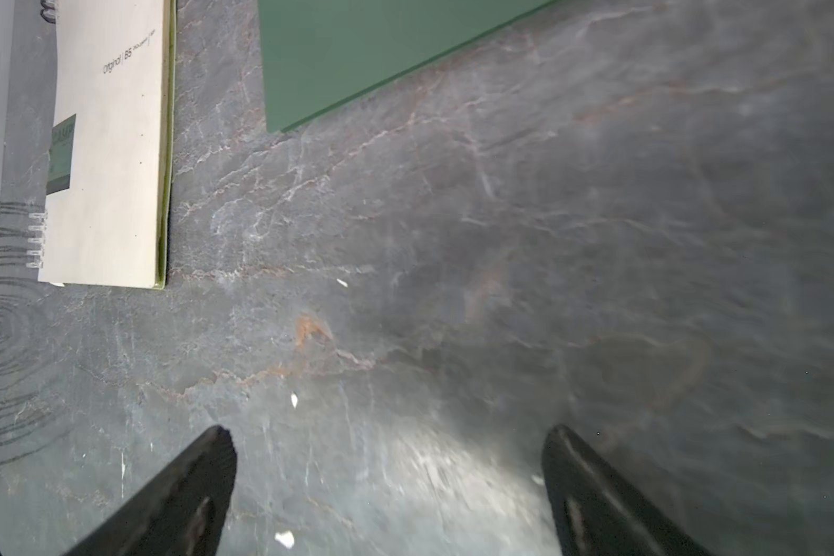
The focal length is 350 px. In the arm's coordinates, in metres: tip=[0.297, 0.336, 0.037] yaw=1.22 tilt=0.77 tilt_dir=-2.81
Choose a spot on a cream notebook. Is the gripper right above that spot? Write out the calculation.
Cream notebook: at (102, 239)
Spot straight below the gripper: (430, 414)
Gap right in the picture: about -0.233 m
Gap up in the picture: about 0.067 m
Picture right, in the arm's axes = (cos(yaw), sin(yaw)) = (cos(1.22), sin(1.22)) = (0.344, 0.939)
Picture up, in the arm's axes = (-sin(yaw), cos(yaw)) = (-0.939, 0.344)
Move = gap right * picture right + gap up * picture up = -0.233 * (0.344, 0.939) + 0.067 * (-0.939, 0.344) = (-0.143, -0.196) m
Target = tip + move = (0.297, 0.336) + (-0.143, -0.196) = (0.154, 0.140) m
Distance to move = sqrt((-0.143)^2 + (-0.196)^2) = 0.243 m
Lined up (within 0.02 m)? 0.243 >= 0.02, so no
